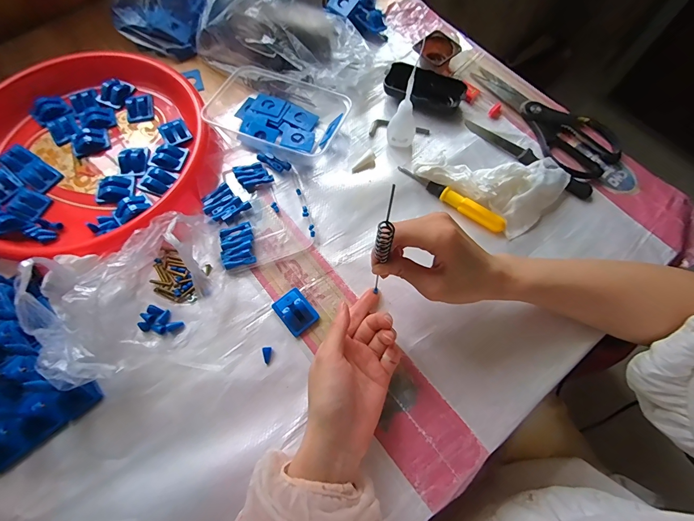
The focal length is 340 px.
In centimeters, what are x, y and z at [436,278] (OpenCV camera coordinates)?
(7.6, 1.5, 29.1)

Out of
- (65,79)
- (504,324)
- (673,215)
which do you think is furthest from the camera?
(65,79)

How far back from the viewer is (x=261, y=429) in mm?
325

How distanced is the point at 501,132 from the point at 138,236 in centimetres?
46.6

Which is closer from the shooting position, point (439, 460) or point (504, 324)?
point (439, 460)

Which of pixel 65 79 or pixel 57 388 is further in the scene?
pixel 65 79

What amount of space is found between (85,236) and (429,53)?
0.53 meters

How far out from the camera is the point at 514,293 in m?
0.31

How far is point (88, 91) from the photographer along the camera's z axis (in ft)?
1.55

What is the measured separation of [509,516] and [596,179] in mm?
408

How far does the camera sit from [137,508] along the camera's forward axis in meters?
0.30

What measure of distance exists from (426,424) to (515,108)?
0.43 m

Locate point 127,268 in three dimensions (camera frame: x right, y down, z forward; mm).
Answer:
(-215, 8, 332)

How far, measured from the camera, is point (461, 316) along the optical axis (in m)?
0.37

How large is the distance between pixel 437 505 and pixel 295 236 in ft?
0.99

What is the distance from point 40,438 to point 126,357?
99 millimetres

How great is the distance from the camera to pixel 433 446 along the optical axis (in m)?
0.32

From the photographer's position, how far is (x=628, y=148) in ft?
5.22

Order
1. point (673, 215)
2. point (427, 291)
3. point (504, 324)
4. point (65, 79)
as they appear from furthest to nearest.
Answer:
1. point (65, 79)
2. point (673, 215)
3. point (504, 324)
4. point (427, 291)

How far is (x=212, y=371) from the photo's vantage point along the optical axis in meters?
0.35

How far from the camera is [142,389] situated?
1.121 ft

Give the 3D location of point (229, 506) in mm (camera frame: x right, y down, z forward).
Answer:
(-104, 218, 301)

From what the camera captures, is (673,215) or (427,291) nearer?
(427,291)
